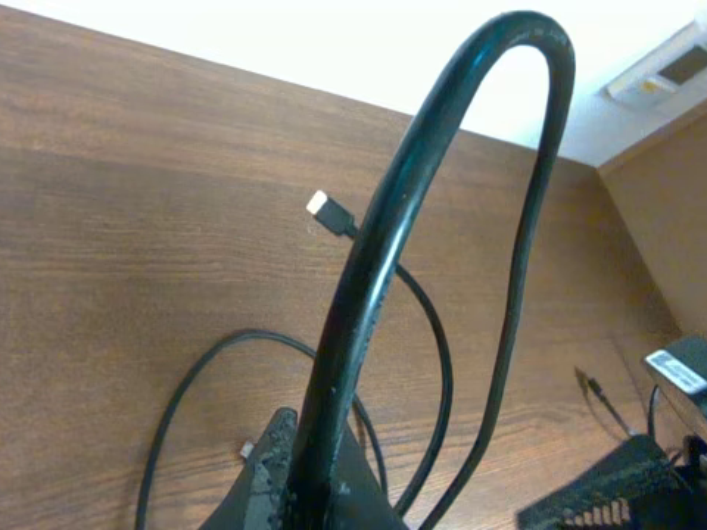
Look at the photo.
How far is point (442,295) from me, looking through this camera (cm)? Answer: 53.3 cm
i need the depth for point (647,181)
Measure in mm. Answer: 908 mm
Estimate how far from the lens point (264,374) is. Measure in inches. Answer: 14.6 in
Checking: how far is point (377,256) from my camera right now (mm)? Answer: 64 mm
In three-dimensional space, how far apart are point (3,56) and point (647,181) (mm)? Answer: 981 mm
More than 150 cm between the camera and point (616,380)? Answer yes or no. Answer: no
